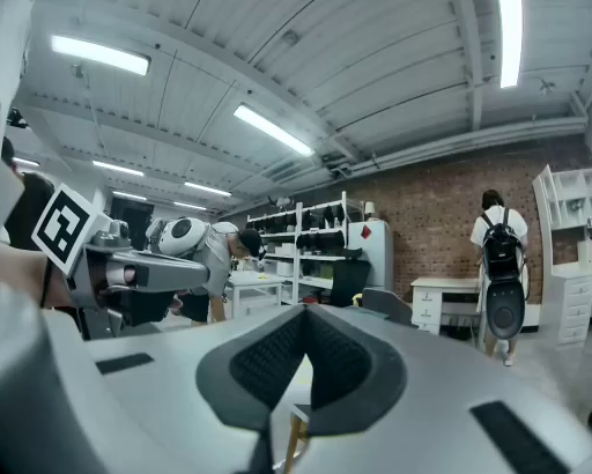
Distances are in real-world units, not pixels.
Straight-line distance, the spot at <406, 323> to the spot at <444, 88>: 8ft.
Straight-line distance, the spot at <352, 178> to the spot at <318, 260>: 6ft.
Straight-line distance, the spot at <331, 224> to the spot at <263, 91>: 7ft.
The estimated depth of the spot at <263, 91> from the camera is 5ft.
The spot at <352, 178> lies at roughly 11ft from the camera.
Seen from the camera, the spot at <412, 148> lies at a depth of 7ft.
Comparing the spot at <331, 224> with the spot at <406, 323>, the object at greater depth is the spot at <331, 224>.
